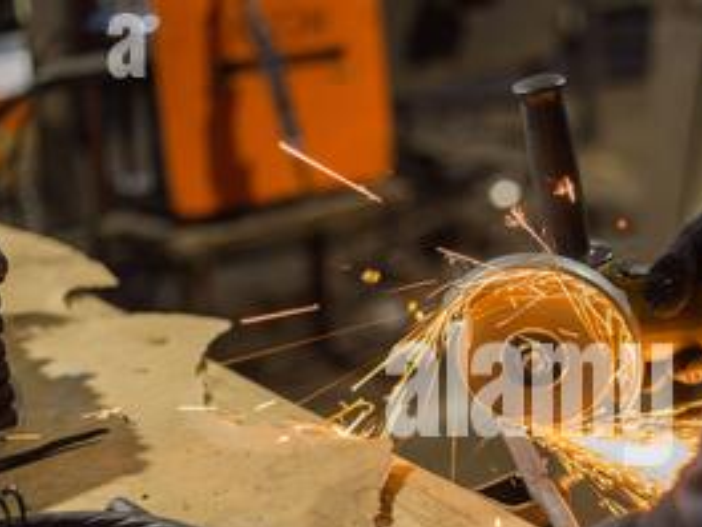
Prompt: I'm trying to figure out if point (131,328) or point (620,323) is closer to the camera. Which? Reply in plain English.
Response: Going with point (620,323).

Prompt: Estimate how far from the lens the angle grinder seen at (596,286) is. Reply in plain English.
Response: 1.38 m or so.

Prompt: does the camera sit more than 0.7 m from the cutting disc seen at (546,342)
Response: yes

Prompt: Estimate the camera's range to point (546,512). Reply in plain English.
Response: I'd say 1.45 m.

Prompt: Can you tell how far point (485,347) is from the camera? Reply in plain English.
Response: Estimated at 1.39 m.

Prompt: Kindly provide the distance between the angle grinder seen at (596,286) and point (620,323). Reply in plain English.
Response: Around 0.03 m.

